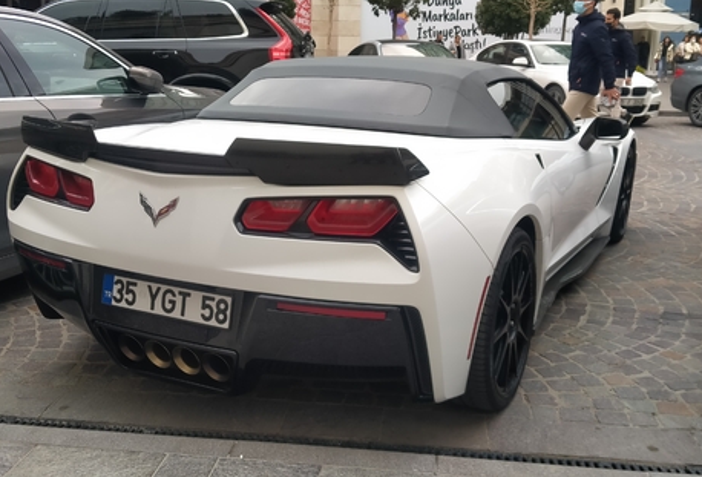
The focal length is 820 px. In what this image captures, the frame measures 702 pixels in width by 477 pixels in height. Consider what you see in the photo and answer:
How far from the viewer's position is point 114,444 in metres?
2.94

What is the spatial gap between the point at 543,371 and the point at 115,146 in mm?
2098

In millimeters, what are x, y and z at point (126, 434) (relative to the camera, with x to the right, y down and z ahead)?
(-825, 720, 3011)

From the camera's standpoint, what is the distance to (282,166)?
2.57m

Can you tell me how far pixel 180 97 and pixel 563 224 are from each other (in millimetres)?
2634

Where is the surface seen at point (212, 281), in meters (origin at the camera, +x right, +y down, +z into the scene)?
(-0.46, 0.14, 2.69)

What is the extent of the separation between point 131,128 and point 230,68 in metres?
6.01

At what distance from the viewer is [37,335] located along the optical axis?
4.04 metres

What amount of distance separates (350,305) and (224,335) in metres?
0.46

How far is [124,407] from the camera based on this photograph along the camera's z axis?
3271mm

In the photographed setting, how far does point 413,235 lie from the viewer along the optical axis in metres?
2.56

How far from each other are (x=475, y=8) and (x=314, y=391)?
92.4 ft

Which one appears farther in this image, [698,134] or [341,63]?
[698,134]

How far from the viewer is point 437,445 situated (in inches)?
119

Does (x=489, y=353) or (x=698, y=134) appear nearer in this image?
(x=489, y=353)

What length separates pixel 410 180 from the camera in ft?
8.41

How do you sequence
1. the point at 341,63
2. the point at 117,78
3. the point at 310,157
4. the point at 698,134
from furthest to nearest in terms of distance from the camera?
the point at 698,134, the point at 117,78, the point at 341,63, the point at 310,157

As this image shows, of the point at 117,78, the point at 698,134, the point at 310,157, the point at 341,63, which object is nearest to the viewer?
the point at 310,157

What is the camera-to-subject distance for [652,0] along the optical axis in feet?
122

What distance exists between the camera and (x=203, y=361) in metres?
2.85

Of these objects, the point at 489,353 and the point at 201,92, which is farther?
the point at 201,92

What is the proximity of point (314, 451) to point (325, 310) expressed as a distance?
25.0 inches

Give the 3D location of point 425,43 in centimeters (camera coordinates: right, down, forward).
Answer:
(147, -386, 1631)
